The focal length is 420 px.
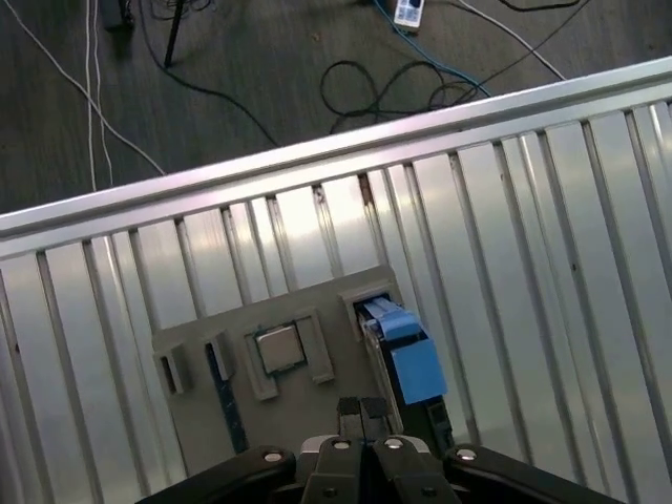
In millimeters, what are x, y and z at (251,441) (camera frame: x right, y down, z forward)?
(-67, 151, 338)

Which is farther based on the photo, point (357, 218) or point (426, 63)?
point (426, 63)

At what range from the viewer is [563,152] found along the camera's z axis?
1.180 ft

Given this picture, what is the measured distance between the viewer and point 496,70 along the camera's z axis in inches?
48.10

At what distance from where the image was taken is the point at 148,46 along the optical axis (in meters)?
1.194

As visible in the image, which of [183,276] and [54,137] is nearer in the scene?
[183,276]

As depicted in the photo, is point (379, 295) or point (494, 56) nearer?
point (379, 295)

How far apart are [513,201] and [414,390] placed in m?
0.236

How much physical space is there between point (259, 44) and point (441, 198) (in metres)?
1.061

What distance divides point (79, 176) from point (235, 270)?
108.7 cm

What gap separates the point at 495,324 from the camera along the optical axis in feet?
1.175

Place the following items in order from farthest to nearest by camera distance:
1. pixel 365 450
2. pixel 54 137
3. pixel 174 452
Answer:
1. pixel 54 137
2. pixel 174 452
3. pixel 365 450

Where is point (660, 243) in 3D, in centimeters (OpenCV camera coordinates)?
(28.6, -1.2, 36.0)

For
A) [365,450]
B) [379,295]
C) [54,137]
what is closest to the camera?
[365,450]

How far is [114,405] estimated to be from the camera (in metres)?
0.346

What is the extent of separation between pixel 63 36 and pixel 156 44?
27.1 cm

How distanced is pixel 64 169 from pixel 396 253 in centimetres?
120.4

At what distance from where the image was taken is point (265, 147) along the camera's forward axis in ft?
3.929

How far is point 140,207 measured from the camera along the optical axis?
35.7cm

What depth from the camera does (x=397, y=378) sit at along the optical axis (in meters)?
0.193

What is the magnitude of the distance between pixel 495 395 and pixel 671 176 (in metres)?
0.246

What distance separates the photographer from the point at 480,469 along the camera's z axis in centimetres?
10.4

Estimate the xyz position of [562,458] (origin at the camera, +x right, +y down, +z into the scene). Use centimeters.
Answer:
(19.6, 17.3, 35.3)
